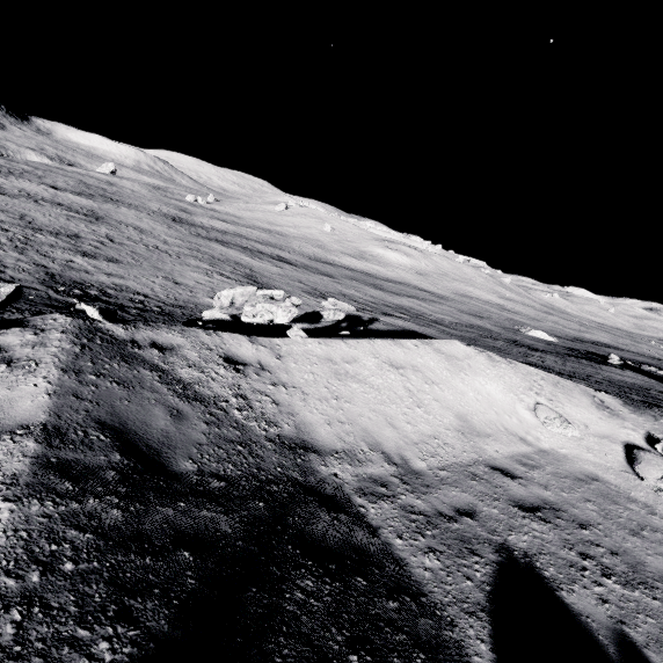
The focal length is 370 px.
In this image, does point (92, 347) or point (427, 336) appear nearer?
point (92, 347)

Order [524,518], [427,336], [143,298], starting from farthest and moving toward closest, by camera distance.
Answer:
[427,336], [143,298], [524,518]

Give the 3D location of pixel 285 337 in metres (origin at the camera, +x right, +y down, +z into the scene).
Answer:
(-1.15, 0.16, 9.40)

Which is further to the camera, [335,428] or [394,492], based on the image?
[335,428]

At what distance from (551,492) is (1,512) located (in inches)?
314

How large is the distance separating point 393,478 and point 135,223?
5895cm

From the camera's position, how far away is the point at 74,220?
43190 mm

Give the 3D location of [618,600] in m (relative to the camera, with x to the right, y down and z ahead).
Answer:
(3.66, 3.44, 4.69)

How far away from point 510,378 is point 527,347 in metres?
40.3

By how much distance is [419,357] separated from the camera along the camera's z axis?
33.1ft

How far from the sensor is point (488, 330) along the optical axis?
2114 inches

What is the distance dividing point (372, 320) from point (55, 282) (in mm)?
26072

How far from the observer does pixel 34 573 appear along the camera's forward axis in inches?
106

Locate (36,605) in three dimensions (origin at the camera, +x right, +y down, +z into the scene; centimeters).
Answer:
(-195, 181, 251)

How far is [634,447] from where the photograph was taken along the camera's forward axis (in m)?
8.98

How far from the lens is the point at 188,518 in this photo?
376 cm

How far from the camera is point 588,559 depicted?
210 inches

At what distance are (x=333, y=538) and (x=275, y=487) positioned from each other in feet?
3.27

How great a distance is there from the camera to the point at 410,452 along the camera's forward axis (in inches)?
274

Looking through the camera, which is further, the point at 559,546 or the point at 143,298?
the point at 143,298

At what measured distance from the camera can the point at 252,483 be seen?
15.7ft

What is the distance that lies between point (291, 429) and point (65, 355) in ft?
11.6

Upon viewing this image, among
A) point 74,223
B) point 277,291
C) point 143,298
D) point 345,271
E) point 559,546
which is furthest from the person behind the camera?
point 345,271
